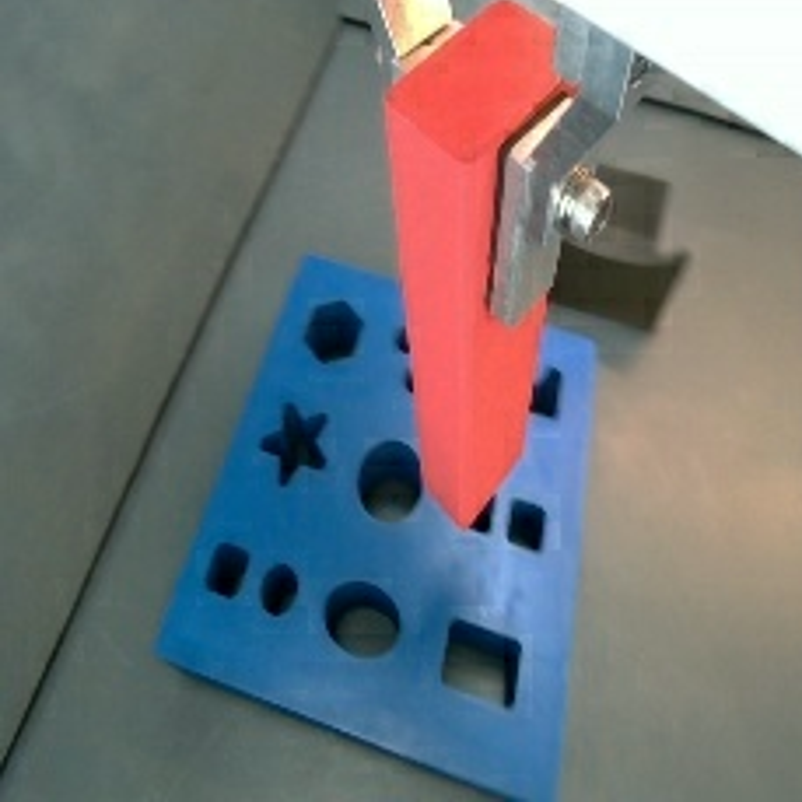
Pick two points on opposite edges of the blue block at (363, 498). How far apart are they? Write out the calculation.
True span ~ 22.4 cm
Opposite edges: (233, 448), (576, 580)
Span in the image = sqrt((576 - 233)**2 + (580 - 448)**2) = 368 px
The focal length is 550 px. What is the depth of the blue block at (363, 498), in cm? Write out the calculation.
Depth = focal length * true span / span in the image = 550 * 22.4 / 368 = 33.5 cm
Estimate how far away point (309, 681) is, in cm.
30.1
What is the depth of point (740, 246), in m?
0.509
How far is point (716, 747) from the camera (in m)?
0.339
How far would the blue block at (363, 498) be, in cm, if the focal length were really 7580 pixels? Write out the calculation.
Depth = focal length * true span / span in the image = 7580 * 22.4 / 368 = 461.4 cm
